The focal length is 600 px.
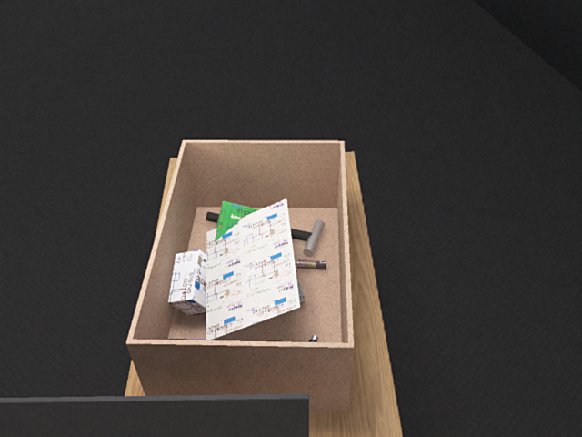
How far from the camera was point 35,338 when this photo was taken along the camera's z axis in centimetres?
229.5

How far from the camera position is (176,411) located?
80.2 cm

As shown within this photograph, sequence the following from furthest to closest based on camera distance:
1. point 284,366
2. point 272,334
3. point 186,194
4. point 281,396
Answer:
point 186,194, point 272,334, point 284,366, point 281,396

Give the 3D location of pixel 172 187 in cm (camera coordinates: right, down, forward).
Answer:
(-27.0, -7.1, 135.8)

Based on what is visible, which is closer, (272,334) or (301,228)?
(272,334)

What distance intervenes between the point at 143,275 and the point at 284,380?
60.02 inches

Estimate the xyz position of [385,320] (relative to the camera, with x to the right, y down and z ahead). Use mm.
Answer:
(366, 394, 2322)

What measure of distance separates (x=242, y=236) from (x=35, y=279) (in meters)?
1.529

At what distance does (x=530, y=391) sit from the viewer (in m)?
2.090

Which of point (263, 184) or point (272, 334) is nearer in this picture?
point (272, 334)

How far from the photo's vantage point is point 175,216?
137.4cm

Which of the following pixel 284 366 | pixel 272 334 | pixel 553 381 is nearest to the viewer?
pixel 284 366

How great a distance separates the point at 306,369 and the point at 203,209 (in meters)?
0.665

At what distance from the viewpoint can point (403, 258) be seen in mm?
2554

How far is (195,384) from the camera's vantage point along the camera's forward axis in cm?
114.1

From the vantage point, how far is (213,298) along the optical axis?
126.4cm

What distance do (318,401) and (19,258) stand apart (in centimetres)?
190.1

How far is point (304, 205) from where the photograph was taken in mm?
1611

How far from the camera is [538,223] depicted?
2689 millimetres

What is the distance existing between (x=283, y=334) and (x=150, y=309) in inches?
12.12

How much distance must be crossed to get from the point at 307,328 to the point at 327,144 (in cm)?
45.1

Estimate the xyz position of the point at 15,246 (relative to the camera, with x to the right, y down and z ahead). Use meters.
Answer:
(-1.221, 0.123, 2.654)
